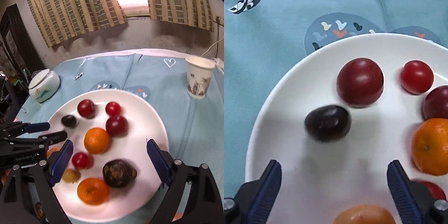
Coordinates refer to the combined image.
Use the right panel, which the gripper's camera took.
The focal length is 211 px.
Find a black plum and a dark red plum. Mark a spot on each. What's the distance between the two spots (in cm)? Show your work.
Black plum: pixel (328, 122), depth ~ 15.0 cm
Dark red plum: pixel (444, 103), depth ~ 15.9 cm
Difference across the image ~ 9.8 cm
Depth difference = 15.9 - 15.0 = 0.9 cm
Total distance = sqrt(difference across the image**2 + depth difference**2) = sqrt(9.8**2 + 0.9**2) = 9.8 cm
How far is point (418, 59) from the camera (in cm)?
20.0
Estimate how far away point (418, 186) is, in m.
0.086
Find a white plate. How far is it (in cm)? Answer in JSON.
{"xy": [272, 110], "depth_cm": 15.2}
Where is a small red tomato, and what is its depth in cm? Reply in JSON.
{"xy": [417, 76], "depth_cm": 17.7}
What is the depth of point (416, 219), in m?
0.069
